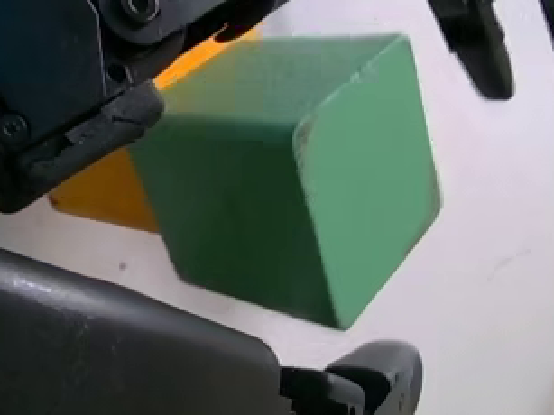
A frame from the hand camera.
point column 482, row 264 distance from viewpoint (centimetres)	56.7
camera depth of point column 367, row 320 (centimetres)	44.2
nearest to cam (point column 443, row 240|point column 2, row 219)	point column 2, row 219
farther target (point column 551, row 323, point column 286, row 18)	point column 551, row 323
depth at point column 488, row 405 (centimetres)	61.4
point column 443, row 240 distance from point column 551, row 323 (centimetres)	27.1
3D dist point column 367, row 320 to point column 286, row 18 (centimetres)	19.3
